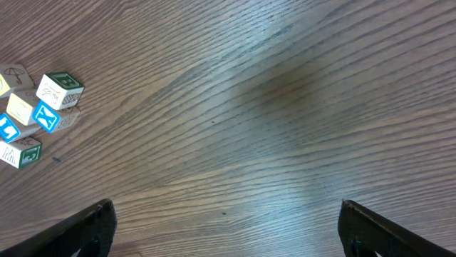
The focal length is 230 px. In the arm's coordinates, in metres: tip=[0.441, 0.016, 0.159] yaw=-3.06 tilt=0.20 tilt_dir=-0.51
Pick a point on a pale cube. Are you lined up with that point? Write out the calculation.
Pale cube: at (60, 89)
Going straight down, the gripper lands at: (252, 113)
Error right in the picture ≈ -0.209 m
Error up in the picture ≈ 0.023 m
Picture right, in the arm's axes = (cos(yaw), sin(yaw)) = (cos(-3.06), sin(-3.06)) = (-0.997, -0.082)
Picture up, in the arm's axes = (-sin(yaw), cos(yaw)) = (0.082, -0.997)
Move = error right * picture right + error up * picture up = -0.209 * (-0.997, -0.082) + 0.023 * (0.082, -0.997) = (0.210, -0.006) m
Goal = tip + move = (0.441, 0.016) + (0.210, -0.006) = (0.651, 0.010) m
Distance to move = sqrt(0.210^2 + (-0.006)^2) = 0.210 m
Lined up (within 0.02 m)? 0.210 >= 0.02, so no
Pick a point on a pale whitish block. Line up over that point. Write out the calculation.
Pale whitish block: at (23, 103)
Going straight down, the gripper lands at: (252, 113)
Error right in the picture ≈ -0.265 m
Error up in the picture ≈ 0.006 m
Picture right, in the arm's axes = (cos(yaw), sin(yaw)) = (cos(-3.06), sin(-3.06)) = (-0.997, -0.082)
Picture up, in the arm's axes = (-sin(yaw), cos(yaw)) = (0.082, -0.997)
Move = error right * picture right + error up * picture up = -0.265 * (-0.997, -0.082) + 0.006 * (0.082, -0.997) = (0.265, 0.016) m
Goal = tip + move = (0.441, 0.016) + (0.265, 0.016) = (0.706, 0.032) m
Distance to move = sqrt(0.265^2 + 0.016^2) = 0.265 m
Lined up already (within 0.02 m)? 0.265 >= 0.02, so no
